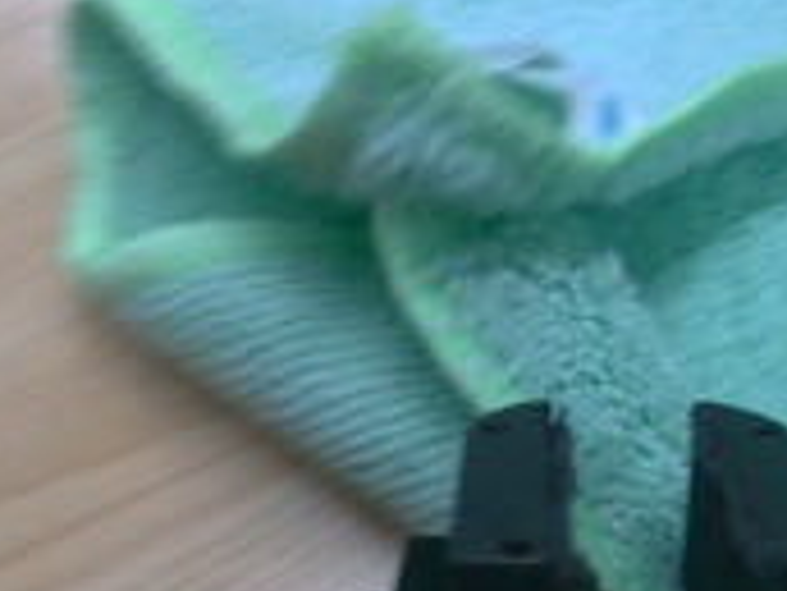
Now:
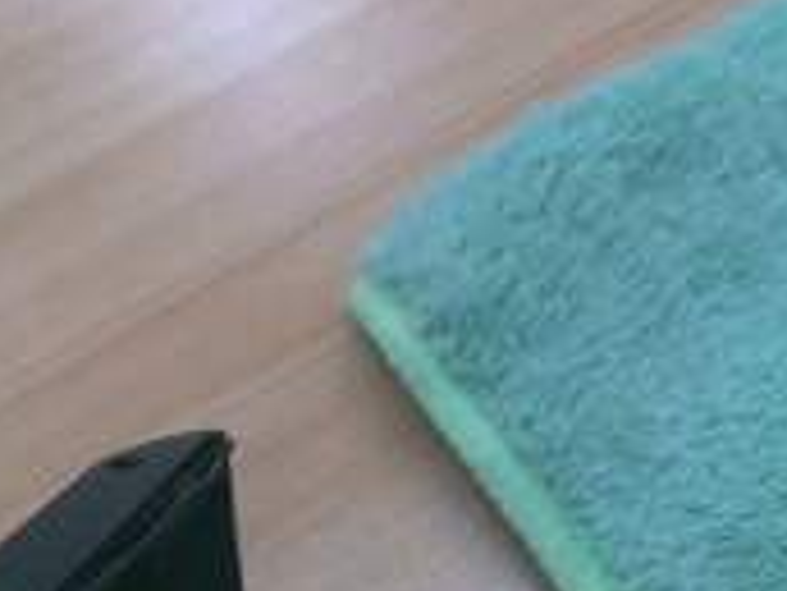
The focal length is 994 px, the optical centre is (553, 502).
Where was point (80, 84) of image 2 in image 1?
out of view
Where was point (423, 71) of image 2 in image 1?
out of view
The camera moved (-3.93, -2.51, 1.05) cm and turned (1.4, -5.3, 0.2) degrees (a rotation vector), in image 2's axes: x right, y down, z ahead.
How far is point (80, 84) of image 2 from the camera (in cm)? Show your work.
In image 1: out of view, so can't triangulate
Depth ≈ 17.1 cm
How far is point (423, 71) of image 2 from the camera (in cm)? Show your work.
In image 1: out of view, so can't triangulate
Depth ≈ 16.8 cm
